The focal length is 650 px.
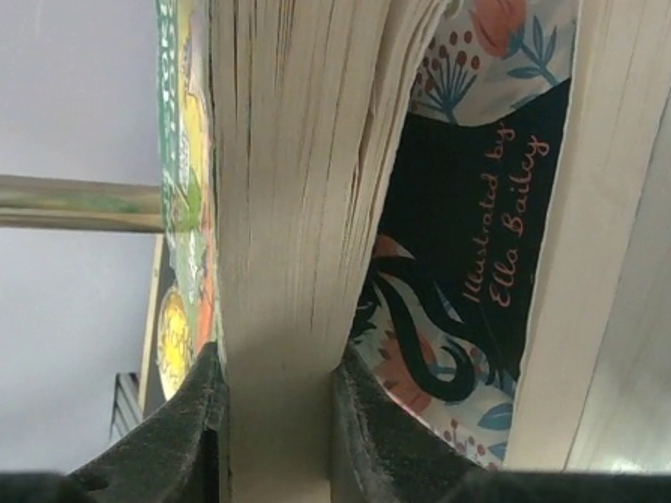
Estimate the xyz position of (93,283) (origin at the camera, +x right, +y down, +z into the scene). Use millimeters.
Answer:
(-264, 34, 695)

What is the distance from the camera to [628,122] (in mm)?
155

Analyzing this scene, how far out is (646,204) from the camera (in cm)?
15.0

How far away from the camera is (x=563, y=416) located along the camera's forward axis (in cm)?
16.6

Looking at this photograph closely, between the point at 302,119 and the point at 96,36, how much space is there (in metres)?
0.60

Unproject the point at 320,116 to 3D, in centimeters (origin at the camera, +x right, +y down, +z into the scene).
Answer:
(-0.2, -1.9, 9.5)

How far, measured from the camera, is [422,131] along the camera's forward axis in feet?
0.68

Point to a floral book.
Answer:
[469, 218]

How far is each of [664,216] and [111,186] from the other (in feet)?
0.81

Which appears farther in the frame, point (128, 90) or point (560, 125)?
point (128, 90)

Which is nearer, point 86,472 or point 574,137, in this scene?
point 86,472

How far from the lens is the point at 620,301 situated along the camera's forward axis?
0.15 m

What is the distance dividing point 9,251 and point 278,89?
0.64 meters

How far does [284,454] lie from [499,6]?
0.14 meters

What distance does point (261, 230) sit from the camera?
0.10 metres

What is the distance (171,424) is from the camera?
9.4 centimetres

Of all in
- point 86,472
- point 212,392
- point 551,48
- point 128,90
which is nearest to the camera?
point 86,472

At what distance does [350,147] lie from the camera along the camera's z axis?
9.9cm
